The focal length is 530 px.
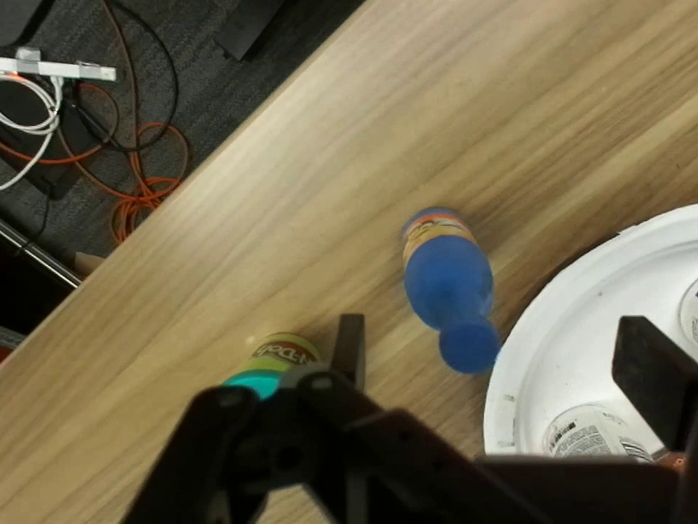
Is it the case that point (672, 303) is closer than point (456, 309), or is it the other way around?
point (456, 309)

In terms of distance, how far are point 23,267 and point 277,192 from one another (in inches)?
51.46

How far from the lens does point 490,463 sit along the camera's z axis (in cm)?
9.3

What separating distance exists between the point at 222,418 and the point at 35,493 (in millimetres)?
273

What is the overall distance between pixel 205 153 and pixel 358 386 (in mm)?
1276

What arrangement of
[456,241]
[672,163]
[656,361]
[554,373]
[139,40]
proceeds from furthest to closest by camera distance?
[139,40] > [554,373] > [672,163] > [456,241] > [656,361]

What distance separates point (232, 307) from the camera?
268 mm

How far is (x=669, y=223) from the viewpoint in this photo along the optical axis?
219mm

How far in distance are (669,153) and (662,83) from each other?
31 mm

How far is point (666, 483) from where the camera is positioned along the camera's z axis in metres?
0.085

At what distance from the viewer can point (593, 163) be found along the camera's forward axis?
233 millimetres

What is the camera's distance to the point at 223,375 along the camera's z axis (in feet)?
0.920

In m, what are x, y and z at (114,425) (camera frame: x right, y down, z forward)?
(-0.124, 0.087, 0.294)

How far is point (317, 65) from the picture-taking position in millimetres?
230

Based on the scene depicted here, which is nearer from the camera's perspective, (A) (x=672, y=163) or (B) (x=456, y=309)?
(B) (x=456, y=309)

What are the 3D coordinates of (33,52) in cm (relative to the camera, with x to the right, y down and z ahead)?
(-70.0, -46.6, 125.6)

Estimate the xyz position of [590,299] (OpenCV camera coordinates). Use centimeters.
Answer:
(11.6, 1.8, 24.8)

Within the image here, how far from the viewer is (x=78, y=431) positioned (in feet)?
0.975

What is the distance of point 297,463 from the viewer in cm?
11.6

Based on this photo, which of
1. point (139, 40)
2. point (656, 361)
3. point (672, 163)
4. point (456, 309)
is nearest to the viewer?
point (656, 361)

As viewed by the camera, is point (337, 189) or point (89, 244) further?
point (89, 244)

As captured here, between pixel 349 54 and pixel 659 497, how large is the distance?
198 mm

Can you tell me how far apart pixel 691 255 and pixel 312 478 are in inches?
8.38
